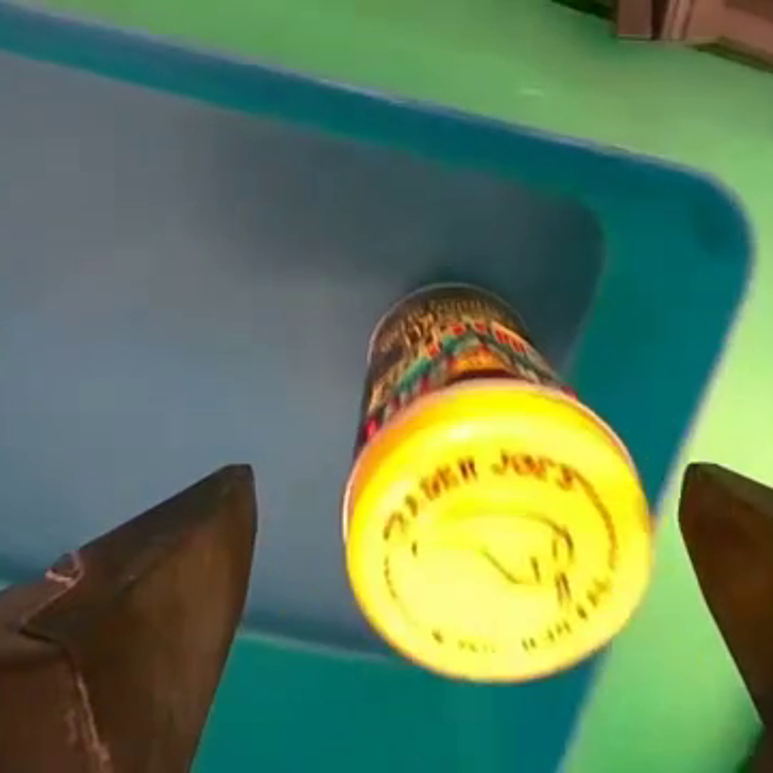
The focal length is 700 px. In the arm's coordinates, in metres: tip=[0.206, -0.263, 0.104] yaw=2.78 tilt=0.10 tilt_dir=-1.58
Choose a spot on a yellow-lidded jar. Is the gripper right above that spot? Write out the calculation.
Yellow-lidded jar: pixel (497, 516)
Where the gripper would land: (486, 501)
Error right in the picture: about 0.002 m
Error up in the picture: about -0.002 m
Picture right, in the arm's axes = (cos(yaw), sin(yaw)) = (cos(2.78), sin(2.78)) = (-0.935, 0.354)
Picture up, in the arm's axes = (-sin(yaw), cos(yaw)) = (-0.354, -0.935)
Move = error right * picture right + error up * picture up = 0.002 * (-0.935, 0.354) + (-0.002) * (-0.354, -0.935) = (-0.001, 0.003) m
New position = tip + move = (0.206, -0.263) + (-0.001, 0.003) = (0.205, -0.260) m
Distance to move = sqrt((-0.001)^2 + 0.003^2) = 0.003 m
Lined up (within 0.02 m)? 0.003 < 0.02, so yes
